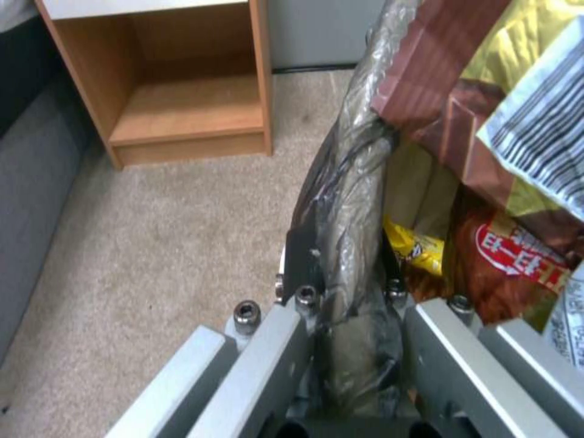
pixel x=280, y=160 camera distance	73.5 centimetres
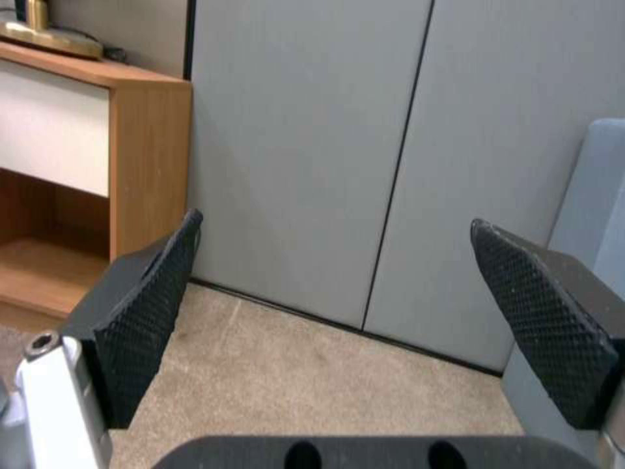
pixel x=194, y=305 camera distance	85.1 centimetres
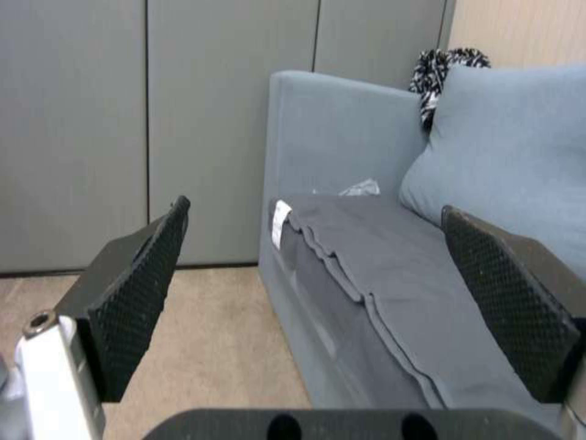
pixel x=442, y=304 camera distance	43.1 centimetres
